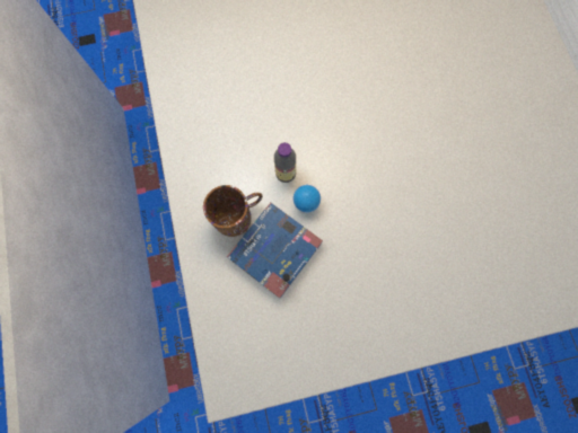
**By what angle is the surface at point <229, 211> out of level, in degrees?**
0°

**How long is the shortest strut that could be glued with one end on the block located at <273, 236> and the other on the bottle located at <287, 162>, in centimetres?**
6 cm

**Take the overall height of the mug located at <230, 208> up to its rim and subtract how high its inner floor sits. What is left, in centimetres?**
10 cm

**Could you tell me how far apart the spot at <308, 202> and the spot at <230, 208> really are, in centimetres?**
20 cm

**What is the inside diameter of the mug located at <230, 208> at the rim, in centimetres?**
9 cm

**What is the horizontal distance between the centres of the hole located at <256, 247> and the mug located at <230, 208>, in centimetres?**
10 cm

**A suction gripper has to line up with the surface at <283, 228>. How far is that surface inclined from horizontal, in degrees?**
0°

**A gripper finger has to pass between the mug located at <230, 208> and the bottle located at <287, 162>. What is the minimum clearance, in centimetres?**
7 cm

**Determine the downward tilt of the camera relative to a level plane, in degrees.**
76°

